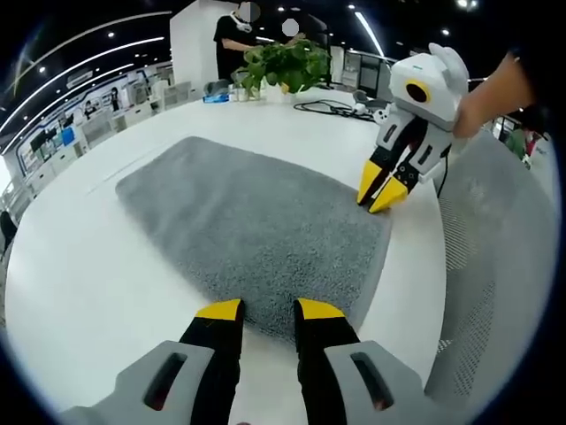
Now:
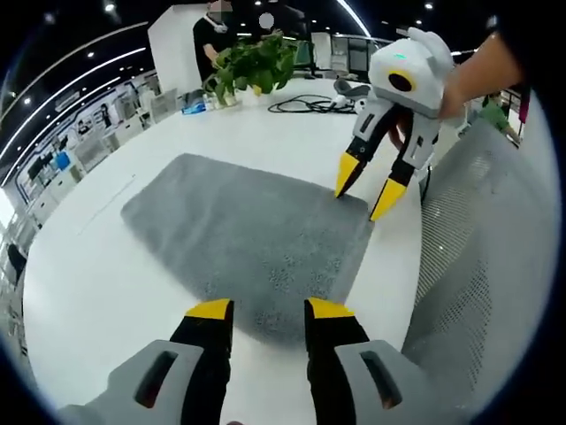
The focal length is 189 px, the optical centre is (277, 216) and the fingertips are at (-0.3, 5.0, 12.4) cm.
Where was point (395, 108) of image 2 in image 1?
[415, 120]
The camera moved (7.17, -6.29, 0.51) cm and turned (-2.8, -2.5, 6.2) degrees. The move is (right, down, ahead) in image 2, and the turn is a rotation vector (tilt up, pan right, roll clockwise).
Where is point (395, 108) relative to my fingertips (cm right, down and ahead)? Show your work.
Match in image 1: (415, 120)
Lens distortion: too large to triangulate
Depth by eye ≈ 16.0 cm
Right of the camera ≈ 13.8 cm
Down from the camera ≈ -12.5 cm
From the fingertips = (right, down, depth) - fingertips = (13.8, -12.5, 16.0) - (-0.3, 5.0, 12.4) = (14.1, -17.5, 3.6) cm
Between the fingers? no
